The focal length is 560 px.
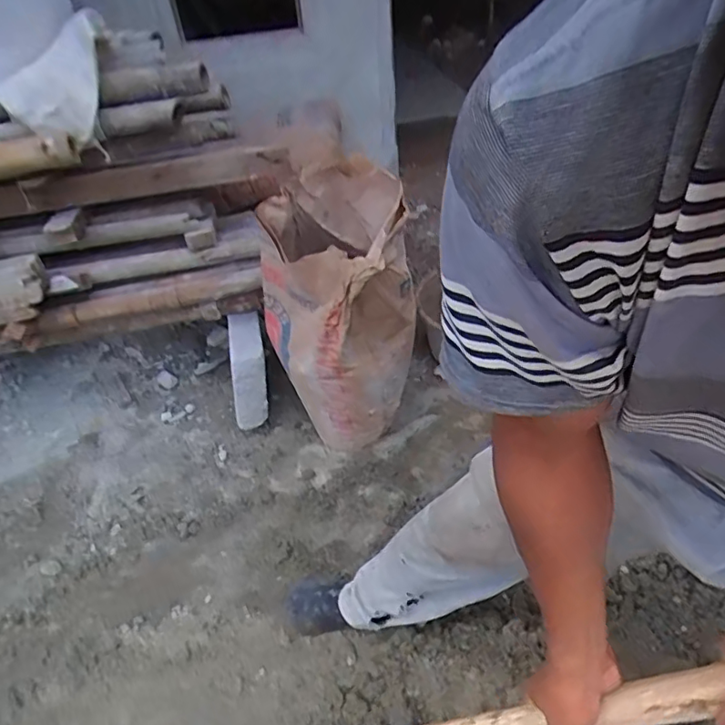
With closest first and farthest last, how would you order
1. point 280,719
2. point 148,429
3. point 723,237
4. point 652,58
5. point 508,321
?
point 652,58 < point 723,237 < point 508,321 < point 280,719 < point 148,429

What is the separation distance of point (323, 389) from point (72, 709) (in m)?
0.690

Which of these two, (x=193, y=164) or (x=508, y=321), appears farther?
(x=193, y=164)

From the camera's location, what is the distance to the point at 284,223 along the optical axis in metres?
1.108

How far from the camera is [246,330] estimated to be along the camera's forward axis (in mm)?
1298

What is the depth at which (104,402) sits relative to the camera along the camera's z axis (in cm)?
136.8

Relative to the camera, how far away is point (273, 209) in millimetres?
1076

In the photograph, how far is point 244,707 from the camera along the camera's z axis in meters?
0.913

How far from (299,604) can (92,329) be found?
71.5cm

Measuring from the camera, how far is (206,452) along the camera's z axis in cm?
128.4

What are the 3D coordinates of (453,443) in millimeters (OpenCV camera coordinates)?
(209, 186, 1288)

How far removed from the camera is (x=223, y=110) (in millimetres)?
1180

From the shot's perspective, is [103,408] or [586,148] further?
[103,408]

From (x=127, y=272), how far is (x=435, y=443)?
2.532 feet

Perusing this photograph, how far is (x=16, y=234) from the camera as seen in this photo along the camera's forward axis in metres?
1.112

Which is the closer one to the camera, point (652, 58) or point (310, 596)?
point (652, 58)

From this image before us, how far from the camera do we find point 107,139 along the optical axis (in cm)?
103.4

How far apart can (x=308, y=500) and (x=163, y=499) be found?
307mm

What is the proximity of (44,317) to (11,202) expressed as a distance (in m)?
0.228

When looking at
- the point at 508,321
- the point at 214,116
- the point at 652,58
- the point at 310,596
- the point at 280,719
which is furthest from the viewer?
the point at 214,116

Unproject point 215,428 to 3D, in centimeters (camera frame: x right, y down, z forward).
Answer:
(-35.0, 15.7, 133.1)

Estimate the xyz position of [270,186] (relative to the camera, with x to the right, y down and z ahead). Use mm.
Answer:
(-228, -439, 1394)

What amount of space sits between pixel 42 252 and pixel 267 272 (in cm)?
48.0
